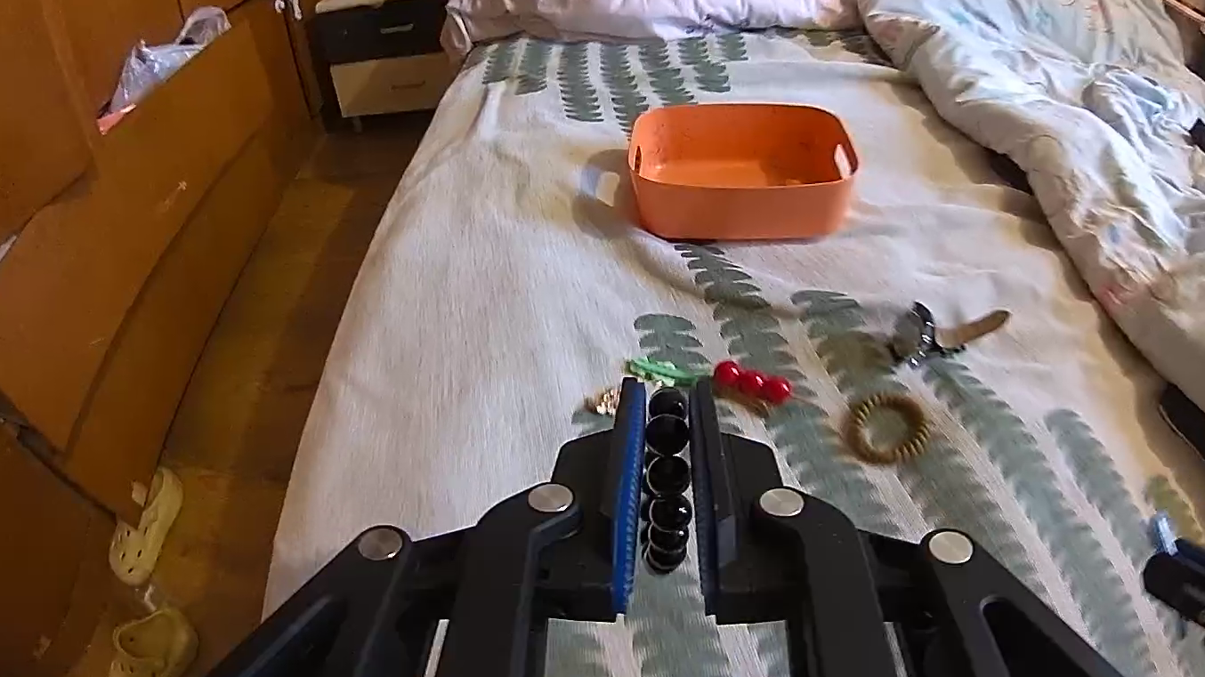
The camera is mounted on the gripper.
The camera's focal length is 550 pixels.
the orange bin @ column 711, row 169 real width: 21.6cm
